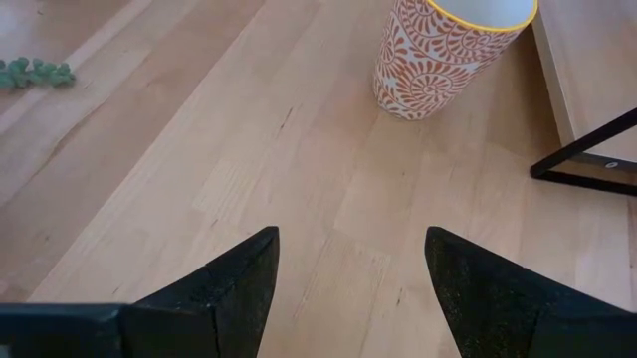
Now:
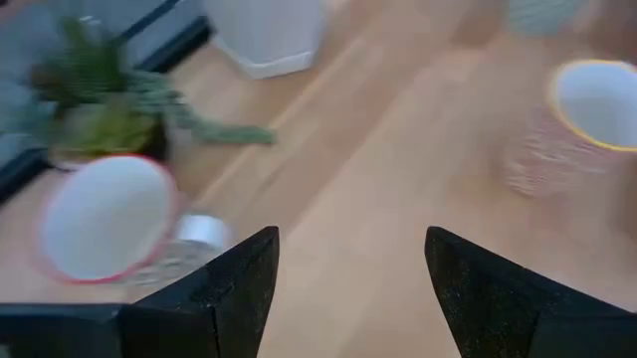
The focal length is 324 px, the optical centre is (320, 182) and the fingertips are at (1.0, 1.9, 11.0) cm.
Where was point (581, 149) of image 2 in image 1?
[449, 37]
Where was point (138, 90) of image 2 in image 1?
out of view
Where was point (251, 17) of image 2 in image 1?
out of view
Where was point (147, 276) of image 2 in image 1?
out of view
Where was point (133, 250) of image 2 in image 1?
out of view
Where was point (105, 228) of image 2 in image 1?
out of view
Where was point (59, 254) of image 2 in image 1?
out of view
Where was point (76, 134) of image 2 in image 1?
out of view
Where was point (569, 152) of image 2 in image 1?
[437, 44]
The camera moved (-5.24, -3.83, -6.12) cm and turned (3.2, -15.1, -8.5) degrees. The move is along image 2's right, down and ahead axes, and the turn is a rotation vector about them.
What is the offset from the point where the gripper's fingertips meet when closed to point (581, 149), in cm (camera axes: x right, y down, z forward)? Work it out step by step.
Match in image 1: (449, 37)
Lens distortion: small
Without the rotation = (449, 37) rotated by (-3.2, 15.1, 8.5) degrees = (581, 66)
Shift in y = 66 - 149 = -83 px
Pixels from centre = 66 - 182 = -116 px
Depth = (focal length * move down - pixels from centre * move ahead) / shift = (324 * (-3.83) - (-116) * (-6.12)) / (-83) = (-1240.92 - 709.92) / (-83) = -1950.84 / (-83) = 23.5 cm
Right of the camera: about 19.2 cm
Down from the camera: about -2.4 cm
From the fingertips = (right, down, depth) - fingertips = (19.2, -2.4, 23.5) - (1.0, 1.9, 11.0) = (18.2, -4.3, 12.5) cm
If I closed now, would that point be between the fingertips? no
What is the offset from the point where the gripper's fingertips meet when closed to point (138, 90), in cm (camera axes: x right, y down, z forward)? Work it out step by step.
Match in image 1: out of view, so can't triangulate
Depth by eye: about 27.5 cm
Right of the camera: about -15.7 cm
Down from the camera: about -7.8 cm
From the fingertips = (right, down, depth) - fingertips = (-15.7, -7.8, 27.5) - (1.0, 1.9, 11.0) = (-16.7, -9.7, 16.5) cm
If I closed now, would that point be between the fingertips? no
